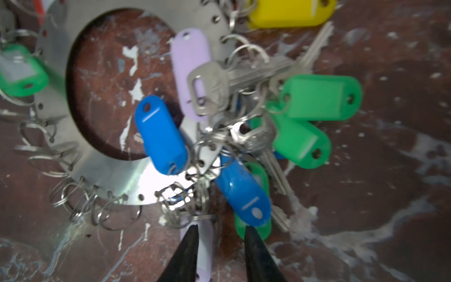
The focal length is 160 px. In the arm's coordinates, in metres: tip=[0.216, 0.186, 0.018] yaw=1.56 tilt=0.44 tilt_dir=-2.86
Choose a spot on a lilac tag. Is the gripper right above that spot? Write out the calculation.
Lilac tag: pixel (205, 246)
Where the gripper would land: (220, 222)
Gap right in the picture ≈ -0.009 m
Gap up in the picture ≈ -0.011 m
Picture right, in the arm's axes = (cos(yaw), sin(yaw)) = (cos(1.56), sin(1.56)) = (0.011, 1.000)
Picture up, in the arm's axes = (-sin(yaw), cos(yaw)) = (-1.000, 0.011)
Move = gap right × picture right + gap up × picture up = -0.009 × (0.011, 1.000) + (-0.011) × (-1.000, 0.011) = (0.011, -0.009) m
Target = tip + move = (0.216, 0.186) + (0.011, -0.009) = (0.227, 0.177) m
Length of the move = √(0.011² + (-0.009)²) = 0.014 m
Lined up (within 0.02 m)? 0.014 < 0.02, so yes
